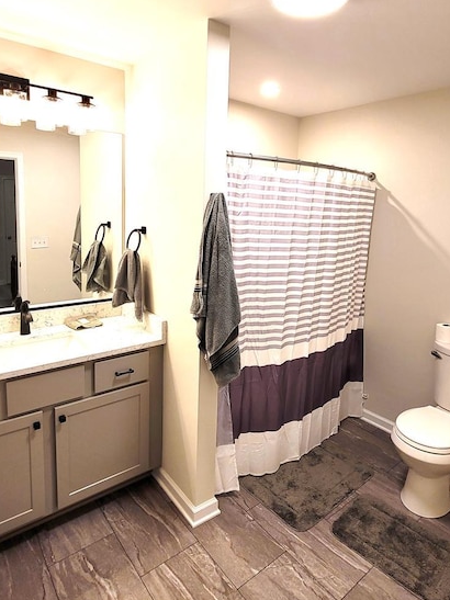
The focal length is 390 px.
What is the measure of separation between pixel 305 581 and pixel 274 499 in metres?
0.48

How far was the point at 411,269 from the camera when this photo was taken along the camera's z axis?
104 inches

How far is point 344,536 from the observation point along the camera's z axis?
2052mm

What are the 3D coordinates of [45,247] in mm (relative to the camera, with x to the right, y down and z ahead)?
(-1017, -318, 2243)

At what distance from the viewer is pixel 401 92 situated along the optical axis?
2387mm

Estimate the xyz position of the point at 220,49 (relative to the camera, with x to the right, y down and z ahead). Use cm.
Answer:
(-2, -114, 163)

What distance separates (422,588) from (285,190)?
1.98 meters

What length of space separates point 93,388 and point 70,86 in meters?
1.67

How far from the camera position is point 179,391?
213cm

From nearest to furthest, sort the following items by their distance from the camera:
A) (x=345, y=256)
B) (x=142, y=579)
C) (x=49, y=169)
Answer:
(x=142, y=579), (x=49, y=169), (x=345, y=256)

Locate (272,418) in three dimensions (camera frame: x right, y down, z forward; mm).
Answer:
(298, 696, 2429)

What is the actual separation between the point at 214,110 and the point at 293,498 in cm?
210

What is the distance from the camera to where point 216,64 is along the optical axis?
5.34ft

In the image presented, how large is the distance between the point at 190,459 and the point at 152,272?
3.32 ft

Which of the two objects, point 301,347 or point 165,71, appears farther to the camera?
point 301,347

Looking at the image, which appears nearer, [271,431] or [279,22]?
[279,22]

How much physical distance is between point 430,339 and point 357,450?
905mm

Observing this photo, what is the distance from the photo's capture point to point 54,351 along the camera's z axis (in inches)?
80.5

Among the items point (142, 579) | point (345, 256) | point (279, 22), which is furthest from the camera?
point (345, 256)

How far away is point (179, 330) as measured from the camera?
207 cm

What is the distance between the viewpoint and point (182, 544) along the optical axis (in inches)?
79.3

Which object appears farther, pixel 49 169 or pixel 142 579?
pixel 49 169

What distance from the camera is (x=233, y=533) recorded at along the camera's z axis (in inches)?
81.7
